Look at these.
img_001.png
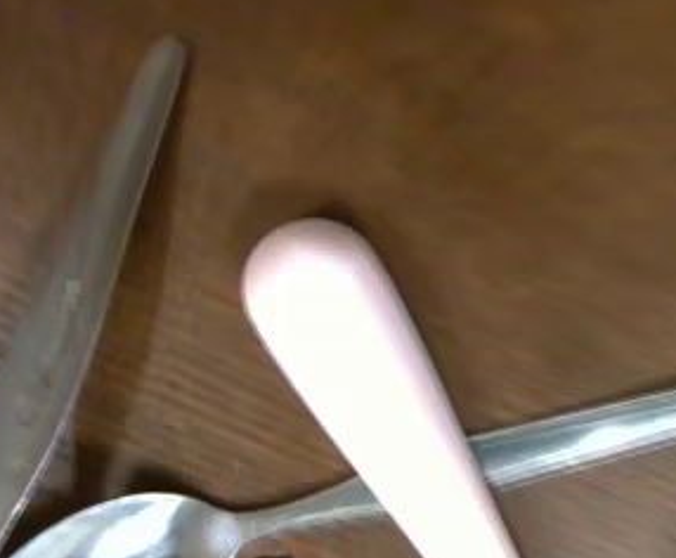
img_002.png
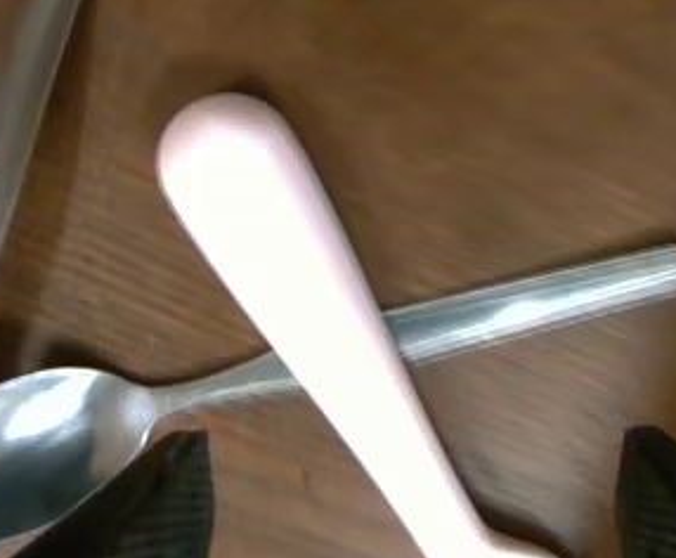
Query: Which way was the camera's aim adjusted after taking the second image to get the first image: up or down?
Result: up
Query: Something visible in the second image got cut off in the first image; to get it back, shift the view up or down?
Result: down
